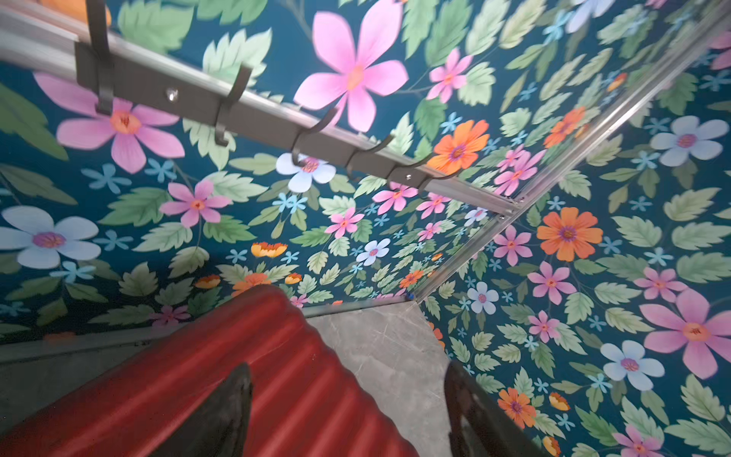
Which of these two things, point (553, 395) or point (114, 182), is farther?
point (553, 395)

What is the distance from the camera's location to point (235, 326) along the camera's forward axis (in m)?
0.24

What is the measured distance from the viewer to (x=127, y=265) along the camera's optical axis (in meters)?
0.33

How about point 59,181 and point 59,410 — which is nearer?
point 59,410

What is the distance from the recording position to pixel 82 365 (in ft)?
1.14

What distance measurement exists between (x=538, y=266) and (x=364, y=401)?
59.9 centimetres

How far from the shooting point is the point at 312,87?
0.868ft

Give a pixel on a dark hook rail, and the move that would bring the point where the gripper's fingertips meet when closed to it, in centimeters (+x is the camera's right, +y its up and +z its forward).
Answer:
(253, 118), offset (-9.8, 15.6, 15.9)

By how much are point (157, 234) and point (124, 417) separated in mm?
210

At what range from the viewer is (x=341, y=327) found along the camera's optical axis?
0.62 meters

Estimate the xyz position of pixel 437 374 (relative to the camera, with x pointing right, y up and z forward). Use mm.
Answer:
(235, -371, 699)

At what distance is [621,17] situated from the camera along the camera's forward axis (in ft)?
1.19

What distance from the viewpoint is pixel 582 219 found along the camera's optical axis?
57.7 cm

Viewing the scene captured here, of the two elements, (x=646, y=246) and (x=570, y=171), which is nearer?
(x=646, y=246)

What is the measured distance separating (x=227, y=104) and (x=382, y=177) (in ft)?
0.71

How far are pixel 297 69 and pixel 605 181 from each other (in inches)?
26.81

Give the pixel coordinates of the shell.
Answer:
(277,376)

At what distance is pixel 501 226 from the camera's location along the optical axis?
0.69 meters

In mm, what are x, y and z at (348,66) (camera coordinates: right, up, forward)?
(-4, 161, 265)
